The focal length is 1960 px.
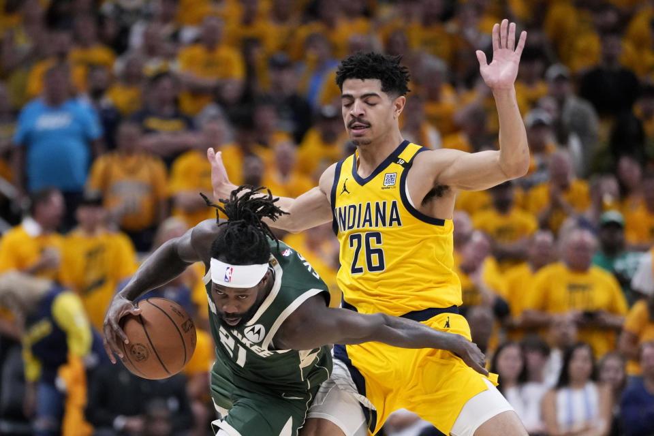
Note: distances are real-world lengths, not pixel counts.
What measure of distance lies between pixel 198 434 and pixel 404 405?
6870 millimetres

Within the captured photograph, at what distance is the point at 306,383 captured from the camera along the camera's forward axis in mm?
9969

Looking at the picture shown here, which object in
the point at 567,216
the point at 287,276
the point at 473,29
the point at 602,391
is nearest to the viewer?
the point at 287,276

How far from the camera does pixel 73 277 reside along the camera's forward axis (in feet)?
60.3

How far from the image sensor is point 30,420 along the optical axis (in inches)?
679

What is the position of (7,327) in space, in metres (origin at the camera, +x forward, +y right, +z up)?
(17.47, -2.85, -0.98)

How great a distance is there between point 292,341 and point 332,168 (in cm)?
180

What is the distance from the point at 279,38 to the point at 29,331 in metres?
7.62

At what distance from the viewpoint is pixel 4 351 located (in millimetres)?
18062

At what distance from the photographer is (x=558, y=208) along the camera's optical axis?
19.9m

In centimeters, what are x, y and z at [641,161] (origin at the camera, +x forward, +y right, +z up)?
(2284, 367, 66)

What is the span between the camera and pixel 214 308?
31.4ft

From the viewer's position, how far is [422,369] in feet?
32.1

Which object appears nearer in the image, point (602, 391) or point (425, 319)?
point (425, 319)

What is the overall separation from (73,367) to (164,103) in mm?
4582

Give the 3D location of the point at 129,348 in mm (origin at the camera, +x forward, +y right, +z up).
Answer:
(9609, -971, -640)

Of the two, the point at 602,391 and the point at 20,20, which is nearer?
the point at 602,391

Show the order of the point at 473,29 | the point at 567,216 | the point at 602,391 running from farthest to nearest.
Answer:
the point at 473,29
the point at 567,216
the point at 602,391

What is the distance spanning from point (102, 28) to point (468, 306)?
8.55m

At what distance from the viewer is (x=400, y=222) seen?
9.81 meters

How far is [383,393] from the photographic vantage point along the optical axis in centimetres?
999

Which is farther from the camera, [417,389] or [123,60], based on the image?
[123,60]

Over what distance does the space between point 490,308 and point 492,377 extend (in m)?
7.22
